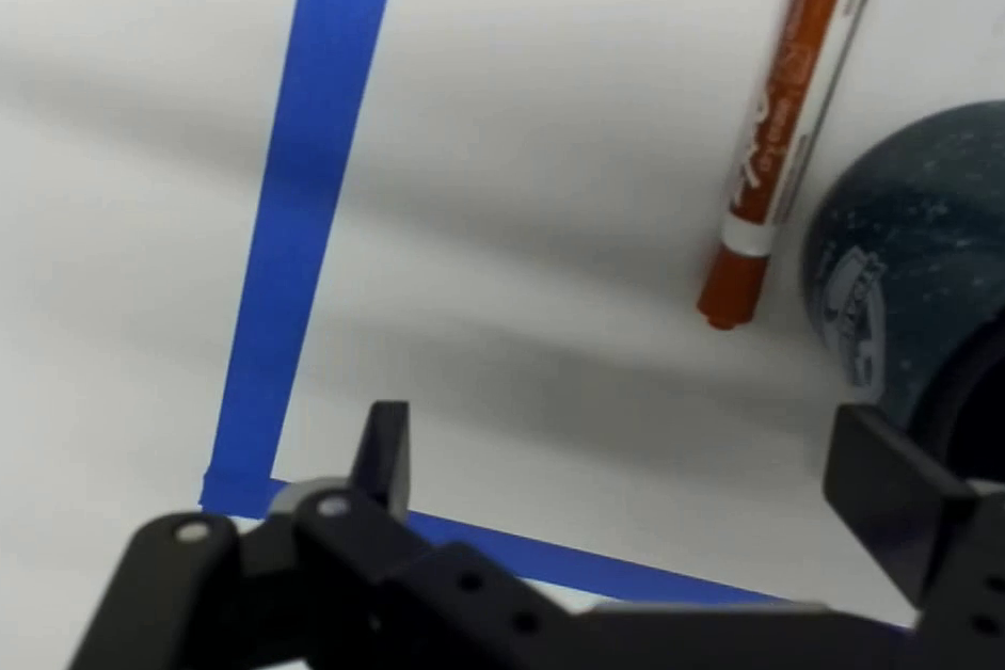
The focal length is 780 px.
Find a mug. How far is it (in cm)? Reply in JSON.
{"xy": [975, 212], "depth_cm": 18.1}
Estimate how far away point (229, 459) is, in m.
0.300
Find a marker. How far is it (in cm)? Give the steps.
Position in the image: (782, 137)
Edges: (747, 123), (811, 147)
Size in pixels = √((811 - 747)² + (147 - 123)²) = 68 px
Real size ≈ 2.0 cm
Depth = focal length · real size / size in pixels = 780 · 2.0 / 68 = 22.9 cm
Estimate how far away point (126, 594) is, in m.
0.095
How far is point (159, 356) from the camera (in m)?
0.274
